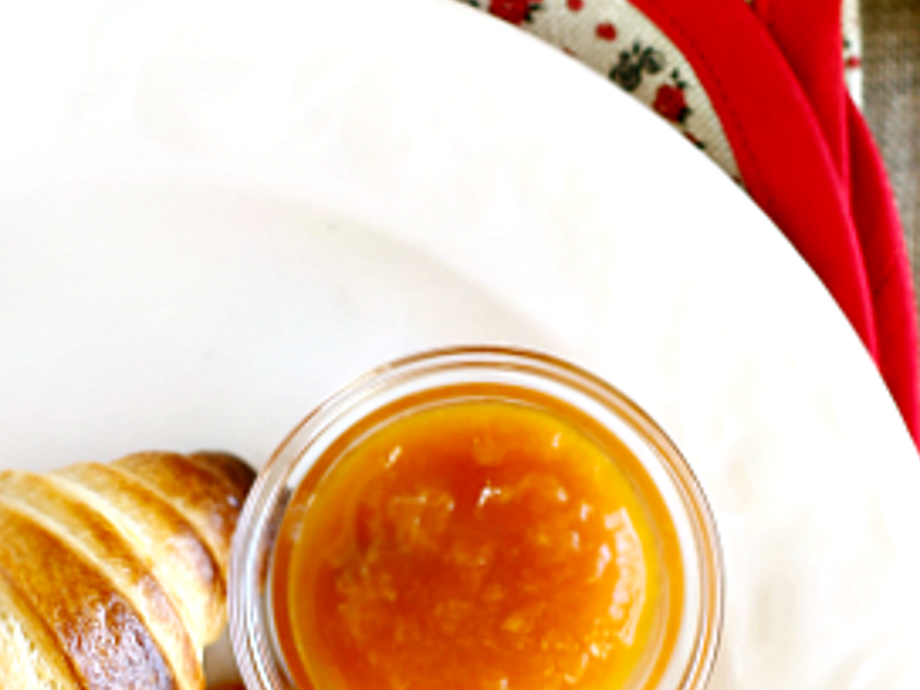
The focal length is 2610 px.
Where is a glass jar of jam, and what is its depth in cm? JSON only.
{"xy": [478, 590], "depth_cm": 33.4}
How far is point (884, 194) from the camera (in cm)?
37.3
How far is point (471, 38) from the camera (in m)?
0.359
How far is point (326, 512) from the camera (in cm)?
34.5
